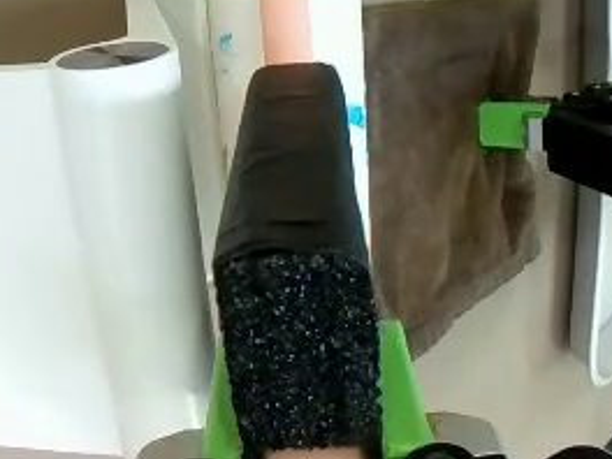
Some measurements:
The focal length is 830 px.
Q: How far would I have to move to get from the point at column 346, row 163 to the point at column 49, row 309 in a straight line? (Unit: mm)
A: The segment joining the point at column 346, row 163 and the point at column 49, row 309 has a length of 97 mm.
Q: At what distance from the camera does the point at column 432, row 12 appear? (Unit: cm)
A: The camera sees the point at column 432, row 12 at a depth of 36.0 cm.
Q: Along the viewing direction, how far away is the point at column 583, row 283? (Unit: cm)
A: From the viewpoint of this photo, the point at column 583, row 283 is 55.5 cm away.
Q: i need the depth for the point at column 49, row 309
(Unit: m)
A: From where the picture was taken, the point at column 49, row 309 is about 0.186 m away.
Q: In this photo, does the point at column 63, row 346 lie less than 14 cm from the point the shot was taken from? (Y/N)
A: N
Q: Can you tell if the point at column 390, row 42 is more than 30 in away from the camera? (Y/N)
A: N
